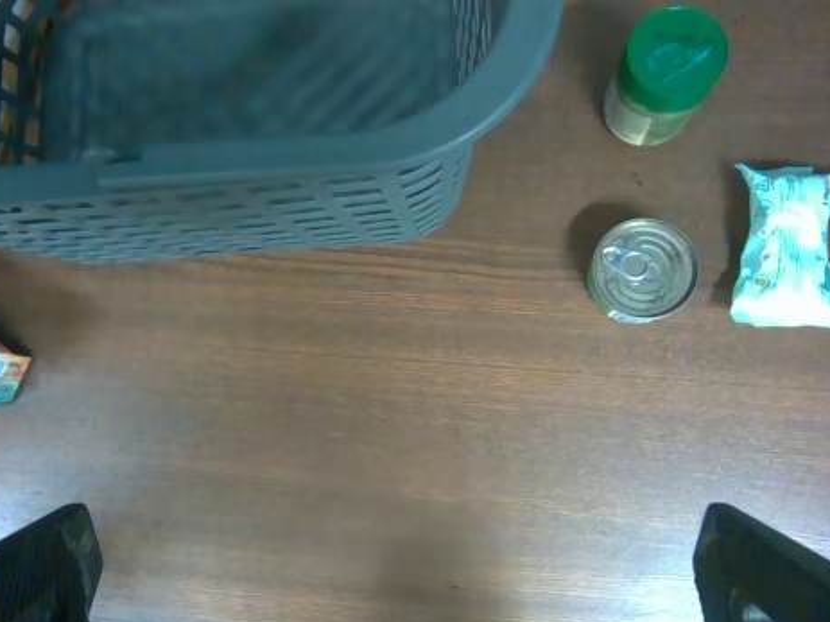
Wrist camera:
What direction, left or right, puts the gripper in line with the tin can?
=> Looks like right.
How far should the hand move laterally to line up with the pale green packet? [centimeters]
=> It's 28.1cm right.
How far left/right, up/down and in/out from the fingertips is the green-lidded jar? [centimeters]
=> About 17.3cm right, 5.9cm up and 35.6cm forward.
